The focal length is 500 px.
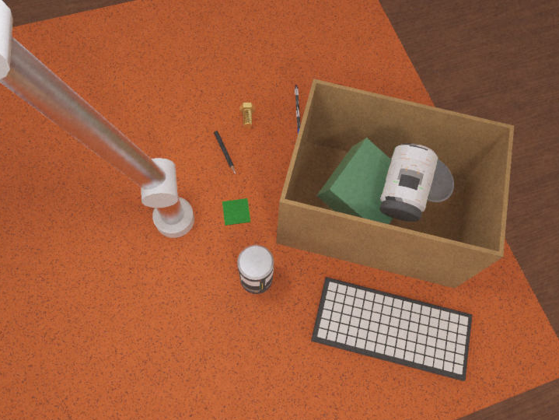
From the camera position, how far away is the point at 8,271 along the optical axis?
3.268 ft

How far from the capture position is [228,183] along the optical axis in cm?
108.5

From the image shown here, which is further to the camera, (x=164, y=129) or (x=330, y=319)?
(x=164, y=129)

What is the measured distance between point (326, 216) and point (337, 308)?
227 mm

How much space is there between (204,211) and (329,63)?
487mm

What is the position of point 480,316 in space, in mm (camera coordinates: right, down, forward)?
(405, 214, 991)

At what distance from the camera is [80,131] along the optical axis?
662 millimetres

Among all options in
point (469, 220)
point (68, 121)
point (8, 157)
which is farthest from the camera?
point (8, 157)

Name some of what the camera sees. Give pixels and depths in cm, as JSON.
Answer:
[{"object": "tile", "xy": [235, 211], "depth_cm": 105.7}, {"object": "jar", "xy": [408, 182], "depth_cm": 83.8}, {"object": "bolt", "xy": [247, 113], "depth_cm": 112.6}, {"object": "can", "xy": [256, 268], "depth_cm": 88.8}]

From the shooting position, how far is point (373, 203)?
2.994ft

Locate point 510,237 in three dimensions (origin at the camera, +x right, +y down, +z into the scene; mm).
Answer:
(924, 110, 1964)

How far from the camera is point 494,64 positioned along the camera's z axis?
90.19 inches

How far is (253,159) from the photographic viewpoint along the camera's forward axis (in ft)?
3.64

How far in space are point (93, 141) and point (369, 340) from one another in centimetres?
61.2

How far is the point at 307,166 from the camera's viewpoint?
1104mm

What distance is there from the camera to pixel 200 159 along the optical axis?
1106 millimetres

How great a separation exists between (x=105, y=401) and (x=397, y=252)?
1.972 feet

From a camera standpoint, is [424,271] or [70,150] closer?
[424,271]
